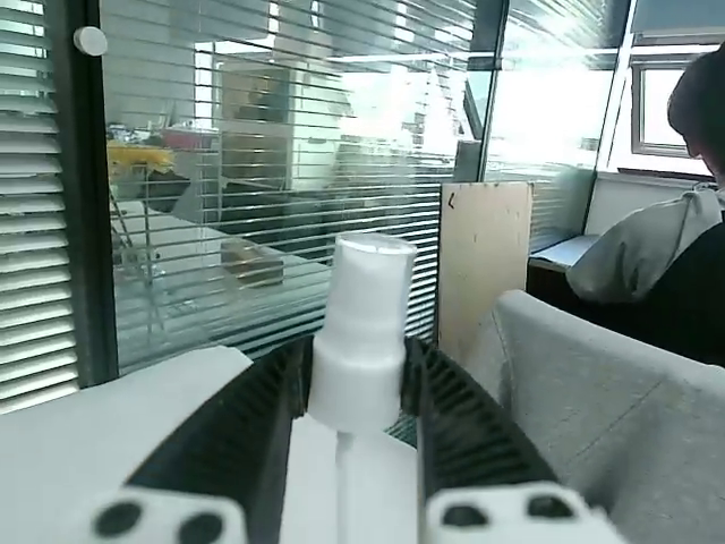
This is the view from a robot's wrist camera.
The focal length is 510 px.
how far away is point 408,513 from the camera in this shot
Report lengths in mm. 517 millimeters
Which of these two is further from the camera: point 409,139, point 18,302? Point 409,139
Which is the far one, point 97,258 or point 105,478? Point 97,258
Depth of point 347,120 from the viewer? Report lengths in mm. 945 millimeters
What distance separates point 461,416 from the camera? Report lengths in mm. 100 millimeters
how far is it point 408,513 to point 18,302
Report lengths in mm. 519 millimeters
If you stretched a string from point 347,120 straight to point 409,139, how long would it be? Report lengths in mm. 197 millimeters
